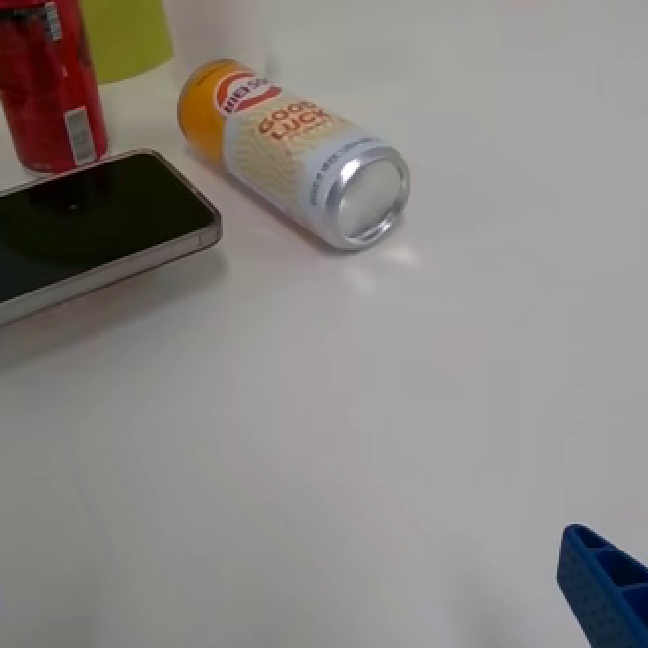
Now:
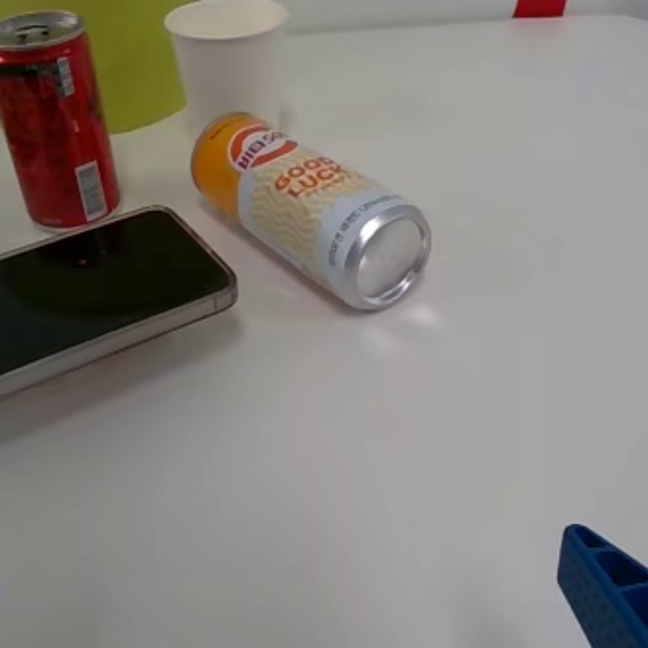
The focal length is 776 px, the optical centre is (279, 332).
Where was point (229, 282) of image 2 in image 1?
[213, 220]
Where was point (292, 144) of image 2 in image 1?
[276, 89]
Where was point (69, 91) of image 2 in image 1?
[58, 36]
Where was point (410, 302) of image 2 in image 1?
[390, 242]
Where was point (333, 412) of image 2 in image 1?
[313, 344]
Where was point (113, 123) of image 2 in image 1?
[101, 70]
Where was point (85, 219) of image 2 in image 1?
[74, 163]
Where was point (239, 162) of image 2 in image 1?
[224, 107]
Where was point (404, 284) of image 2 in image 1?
[384, 225]
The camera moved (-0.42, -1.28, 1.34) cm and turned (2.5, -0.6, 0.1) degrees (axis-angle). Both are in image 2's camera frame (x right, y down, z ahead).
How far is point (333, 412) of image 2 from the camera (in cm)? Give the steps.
In image 1: (313, 344)
Lens distortion: small
With the camera's turn undone = (313, 344) rotated by (-2.5, 0.6, -0.1) degrees = (321, 378)
Parallax in y = 378 - 412 = -34 px
Pixels from centre = 378 - 332 = 46 px
Depth = (focal length * move down - pixels from centre * move ahead) / parallax = (776 * (-1.28) - 46 * 1.34) / (-34) = (-993.28 - 61.64) / (-34) = -1054.92 / (-34) = 31.0 cm
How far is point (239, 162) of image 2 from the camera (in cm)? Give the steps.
In image 1: (224, 107)
Lens distortion: small
With the camera's turn undone = (224, 107) rotated by (-2.5, 0.6, -0.1) degrees = (232, 143)
Parallax in y = 143 - 162 = -19 px
Pixels from centre = 143 - 332 = -189 px
Depth = (focal length * move down - pixels from centre * move ahead) / parallax = (776 * (-1.28) - (-189) * 1.34) / (-19) = (-993.28 - (-253.26)) / (-19) = -740.02 / (-19) = 38.9 cm
